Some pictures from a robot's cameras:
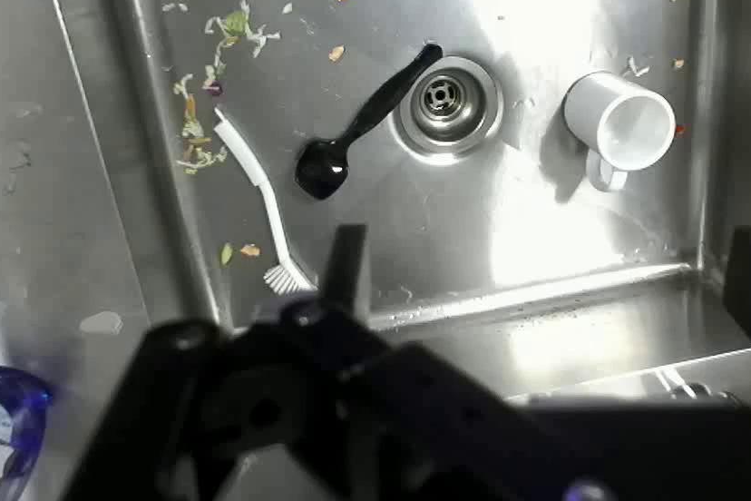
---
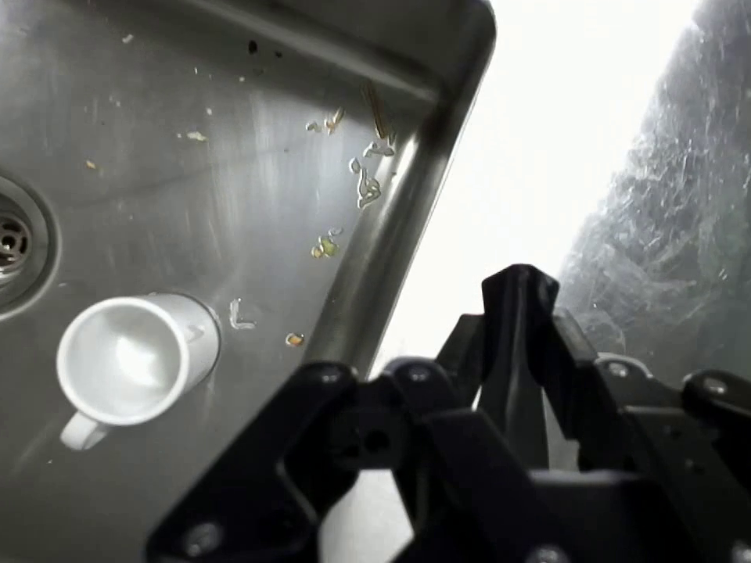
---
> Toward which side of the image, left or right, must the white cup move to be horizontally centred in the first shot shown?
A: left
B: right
A: left
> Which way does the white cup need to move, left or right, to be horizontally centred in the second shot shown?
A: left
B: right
B: right
